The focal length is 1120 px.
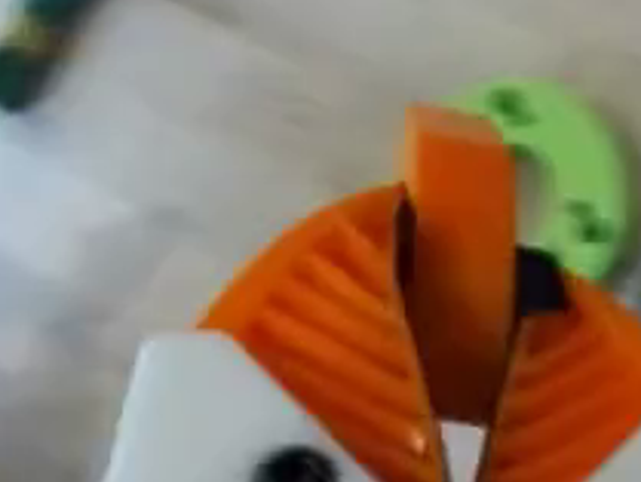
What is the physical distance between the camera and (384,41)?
45.3 centimetres

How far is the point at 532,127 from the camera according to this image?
394 mm

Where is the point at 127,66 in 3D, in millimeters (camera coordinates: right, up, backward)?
(-86, 80, -517)

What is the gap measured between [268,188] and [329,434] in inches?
12.35

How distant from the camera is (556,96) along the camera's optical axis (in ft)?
1.28

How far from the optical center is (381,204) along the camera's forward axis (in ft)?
0.62

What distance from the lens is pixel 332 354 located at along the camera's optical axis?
17.1cm

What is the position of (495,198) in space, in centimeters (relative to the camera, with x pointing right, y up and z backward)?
(3.0, 0.7, -18.9)

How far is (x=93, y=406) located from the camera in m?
0.49

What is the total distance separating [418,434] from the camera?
16.0 centimetres

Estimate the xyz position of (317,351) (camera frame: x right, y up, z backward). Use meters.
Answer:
(0.000, -0.017, -0.171)

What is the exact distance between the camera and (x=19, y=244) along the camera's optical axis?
53.0cm

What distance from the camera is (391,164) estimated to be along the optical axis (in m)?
0.44
